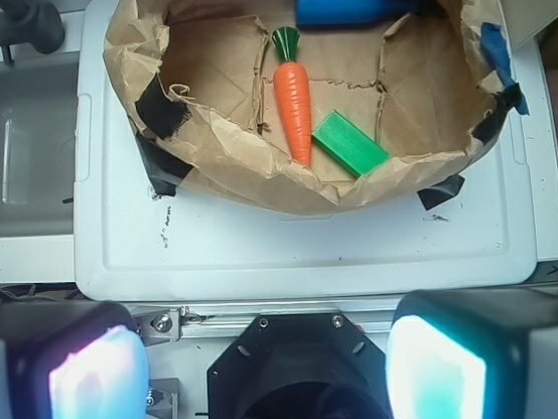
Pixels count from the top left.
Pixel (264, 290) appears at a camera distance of 0.282 m.
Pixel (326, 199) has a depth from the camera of 0.181 m.
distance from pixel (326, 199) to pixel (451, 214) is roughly 0.166 m
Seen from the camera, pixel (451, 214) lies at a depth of 0.291 m.
